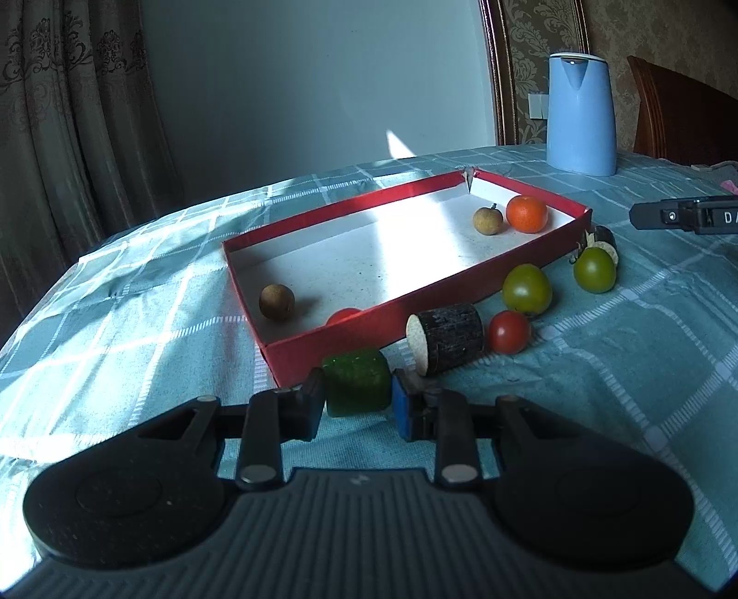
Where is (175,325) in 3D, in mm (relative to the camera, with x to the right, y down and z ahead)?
(-157, 29, 265)

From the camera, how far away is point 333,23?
3.009ft

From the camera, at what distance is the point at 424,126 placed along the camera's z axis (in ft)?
3.60

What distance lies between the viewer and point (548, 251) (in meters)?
0.25

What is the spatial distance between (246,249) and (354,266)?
0.370 ft

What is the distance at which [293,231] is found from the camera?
34.6 centimetres

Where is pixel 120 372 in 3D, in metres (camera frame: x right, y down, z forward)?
(-0.187, 0.063, 0.217)

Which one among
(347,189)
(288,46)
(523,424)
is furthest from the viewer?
(288,46)

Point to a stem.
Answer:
[494, 207]

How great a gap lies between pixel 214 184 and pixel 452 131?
925 mm

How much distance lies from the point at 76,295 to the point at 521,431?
1.719 feet

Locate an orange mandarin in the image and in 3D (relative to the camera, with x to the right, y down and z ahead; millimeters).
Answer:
(527, 213), at (166, -78, 305)

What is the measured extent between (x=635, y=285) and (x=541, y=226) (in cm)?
11.9

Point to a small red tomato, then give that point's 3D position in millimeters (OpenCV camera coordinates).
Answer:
[508, 332], at (84, 23, 178)

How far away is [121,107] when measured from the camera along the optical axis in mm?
864

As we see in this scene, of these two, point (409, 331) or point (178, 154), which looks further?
point (178, 154)

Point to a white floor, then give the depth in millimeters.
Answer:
[442, 249], 309 millimeters

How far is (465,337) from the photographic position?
17.1 centimetres

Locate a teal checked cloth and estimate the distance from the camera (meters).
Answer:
[623,369], 0.148 meters

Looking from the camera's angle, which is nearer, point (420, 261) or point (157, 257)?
point (420, 261)

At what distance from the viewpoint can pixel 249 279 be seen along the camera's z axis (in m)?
0.31

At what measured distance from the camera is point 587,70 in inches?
16.00
